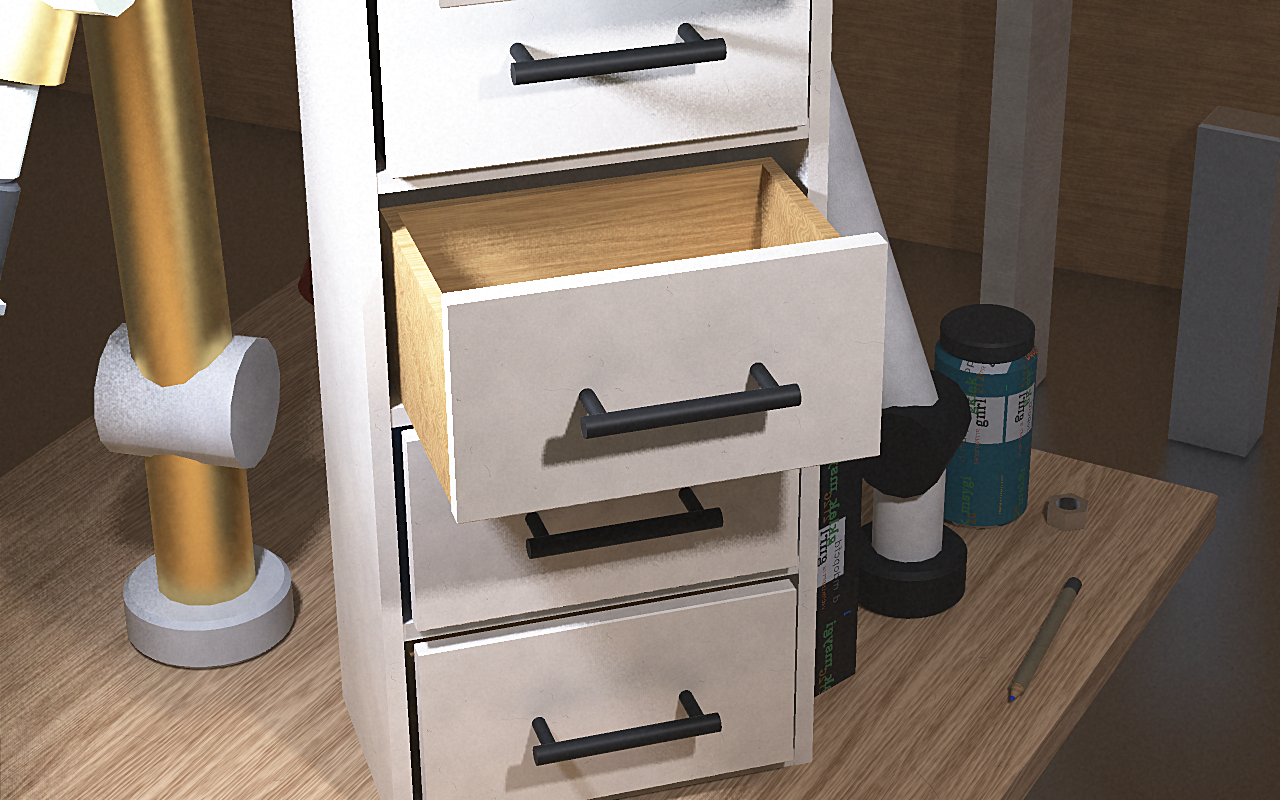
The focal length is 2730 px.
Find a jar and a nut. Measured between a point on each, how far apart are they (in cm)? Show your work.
Jar: pixel (998, 412), depth ≈ 180.2 cm
Nut: pixel (1067, 512), depth ≈ 184.4 cm
Offset in the image plane ≈ 8.5 cm
Depth offset = 184.4 − 180.2 = 4.2 cm
Distance = √(offset in the image plane² + depth offset²) = √(8.5² + 4.2²) = 9.5 cm
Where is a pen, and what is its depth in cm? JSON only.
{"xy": [1044, 638], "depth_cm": 171.7}
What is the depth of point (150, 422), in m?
1.642
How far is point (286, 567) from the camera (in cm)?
175.5
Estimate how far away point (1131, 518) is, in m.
1.863
